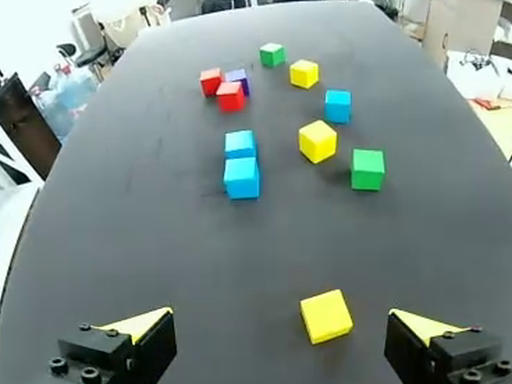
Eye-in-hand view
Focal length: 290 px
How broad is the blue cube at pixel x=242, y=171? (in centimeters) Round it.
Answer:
3 centimeters.
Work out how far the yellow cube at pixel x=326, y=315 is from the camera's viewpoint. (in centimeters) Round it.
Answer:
20 centimeters.
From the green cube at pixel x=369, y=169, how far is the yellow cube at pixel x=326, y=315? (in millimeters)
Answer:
146 millimeters.
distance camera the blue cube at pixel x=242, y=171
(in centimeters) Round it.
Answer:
28 centimeters.
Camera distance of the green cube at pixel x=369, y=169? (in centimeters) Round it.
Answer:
27 centimeters.
